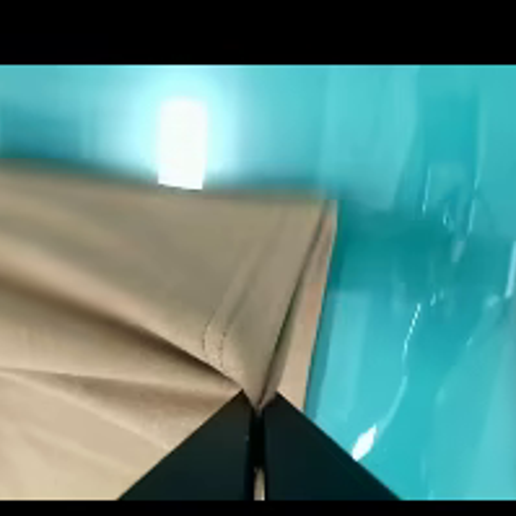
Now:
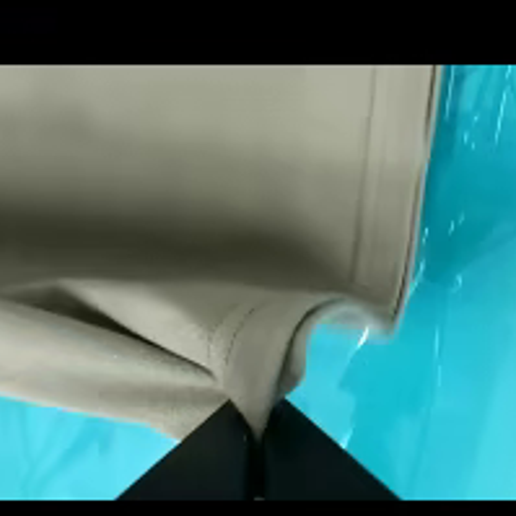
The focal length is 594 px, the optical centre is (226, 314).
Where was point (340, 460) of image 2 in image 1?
on the gripper
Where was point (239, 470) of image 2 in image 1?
on the gripper
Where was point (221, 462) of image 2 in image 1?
on the gripper
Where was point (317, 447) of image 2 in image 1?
on the gripper
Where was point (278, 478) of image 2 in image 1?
on the gripper
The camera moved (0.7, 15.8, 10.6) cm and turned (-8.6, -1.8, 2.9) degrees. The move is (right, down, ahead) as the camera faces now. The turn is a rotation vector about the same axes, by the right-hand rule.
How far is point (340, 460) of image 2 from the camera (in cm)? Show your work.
In image 1: it moves with the camera, so can't triangulate
Depth ≈ 12.1 cm
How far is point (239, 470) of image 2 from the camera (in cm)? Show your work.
In image 1: it moves with the camera, so can't triangulate
Depth ≈ 11.7 cm
